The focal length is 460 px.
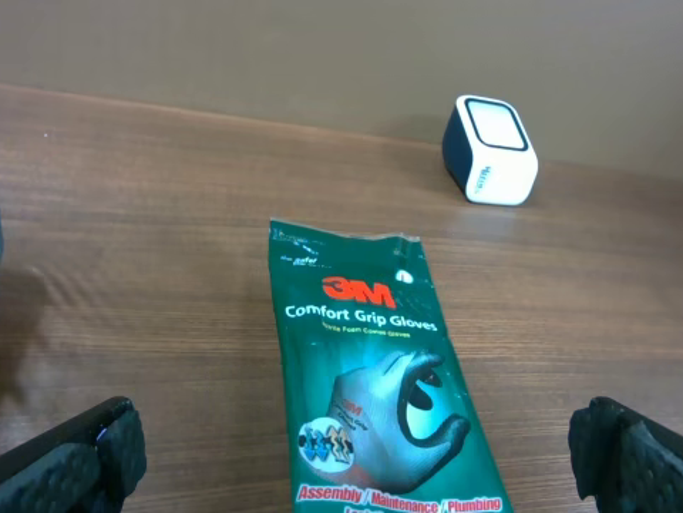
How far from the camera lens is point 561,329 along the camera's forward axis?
395mm

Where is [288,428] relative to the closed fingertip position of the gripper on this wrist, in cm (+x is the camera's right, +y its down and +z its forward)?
(-3.2, 5.7, 15.0)

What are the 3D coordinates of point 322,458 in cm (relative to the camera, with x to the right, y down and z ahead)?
(-0.9, 10.1, 23.2)

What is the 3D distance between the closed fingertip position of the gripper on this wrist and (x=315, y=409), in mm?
169

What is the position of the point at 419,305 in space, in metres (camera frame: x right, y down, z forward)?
(0.060, 0.038, 0.355)

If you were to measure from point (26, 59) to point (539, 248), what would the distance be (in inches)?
23.79

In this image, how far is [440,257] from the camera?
0.444 meters

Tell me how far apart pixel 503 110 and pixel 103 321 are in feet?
1.623

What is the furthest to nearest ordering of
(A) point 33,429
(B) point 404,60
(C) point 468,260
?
(B) point 404,60
(C) point 468,260
(A) point 33,429

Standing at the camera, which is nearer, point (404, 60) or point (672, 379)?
point (672, 379)

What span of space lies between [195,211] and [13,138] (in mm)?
198

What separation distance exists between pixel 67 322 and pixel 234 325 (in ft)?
0.339

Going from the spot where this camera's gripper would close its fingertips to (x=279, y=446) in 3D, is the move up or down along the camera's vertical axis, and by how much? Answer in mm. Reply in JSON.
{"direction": "down", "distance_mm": 75}

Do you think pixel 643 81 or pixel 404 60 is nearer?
pixel 404 60

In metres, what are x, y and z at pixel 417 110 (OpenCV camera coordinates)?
(0.104, -0.199, 0.626)

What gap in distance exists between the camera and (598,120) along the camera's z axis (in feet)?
2.216

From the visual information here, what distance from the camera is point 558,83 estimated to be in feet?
2.062

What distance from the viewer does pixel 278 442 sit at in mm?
266

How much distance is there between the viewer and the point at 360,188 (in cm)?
51.4

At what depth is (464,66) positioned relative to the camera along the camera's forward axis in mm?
597

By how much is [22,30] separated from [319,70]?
1.056 feet

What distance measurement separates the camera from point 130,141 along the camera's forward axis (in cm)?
49.2

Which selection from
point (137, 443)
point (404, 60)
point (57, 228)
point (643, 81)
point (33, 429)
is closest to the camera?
point (137, 443)

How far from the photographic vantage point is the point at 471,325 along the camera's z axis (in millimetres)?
375

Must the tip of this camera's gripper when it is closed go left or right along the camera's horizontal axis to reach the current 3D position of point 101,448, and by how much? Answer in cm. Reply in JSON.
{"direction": "left", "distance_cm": 4.6}

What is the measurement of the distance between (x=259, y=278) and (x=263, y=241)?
4.8 centimetres
